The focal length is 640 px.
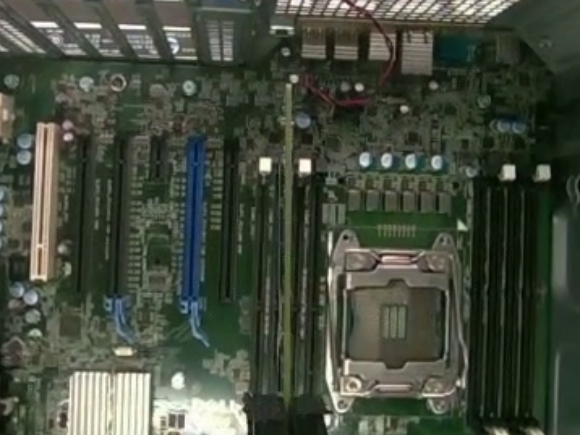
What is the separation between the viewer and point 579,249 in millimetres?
357

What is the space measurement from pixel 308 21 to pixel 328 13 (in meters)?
0.014

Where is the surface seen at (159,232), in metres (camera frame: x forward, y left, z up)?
(0.358, 0.074, -0.008)

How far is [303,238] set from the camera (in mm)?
365

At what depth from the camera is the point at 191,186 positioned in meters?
0.347

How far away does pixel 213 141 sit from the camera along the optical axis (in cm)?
36.0

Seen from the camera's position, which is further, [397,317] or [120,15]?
[397,317]

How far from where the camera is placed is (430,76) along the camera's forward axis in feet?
1.212

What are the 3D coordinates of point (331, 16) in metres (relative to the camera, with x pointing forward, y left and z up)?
(0.327, -0.021, 0.104)

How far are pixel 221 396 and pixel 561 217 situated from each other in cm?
21.9

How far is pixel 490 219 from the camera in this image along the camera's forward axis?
37.4 cm

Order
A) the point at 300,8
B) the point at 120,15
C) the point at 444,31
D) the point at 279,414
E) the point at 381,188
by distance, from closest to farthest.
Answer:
the point at 279,414, the point at 120,15, the point at 300,8, the point at 444,31, the point at 381,188

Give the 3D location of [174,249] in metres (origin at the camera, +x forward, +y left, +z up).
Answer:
(0.359, 0.065, -0.018)

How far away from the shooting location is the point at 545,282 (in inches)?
14.91

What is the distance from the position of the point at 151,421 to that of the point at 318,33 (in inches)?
9.21

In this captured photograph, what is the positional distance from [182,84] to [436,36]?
14.4 centimetres

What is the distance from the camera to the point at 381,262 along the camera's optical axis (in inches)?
14.37

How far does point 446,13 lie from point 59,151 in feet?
0.720

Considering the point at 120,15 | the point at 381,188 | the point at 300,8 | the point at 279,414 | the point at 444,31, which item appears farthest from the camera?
the point at 381,188

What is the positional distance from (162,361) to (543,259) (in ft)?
0.741

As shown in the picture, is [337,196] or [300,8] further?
[337,196]

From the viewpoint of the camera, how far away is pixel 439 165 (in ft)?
1.194
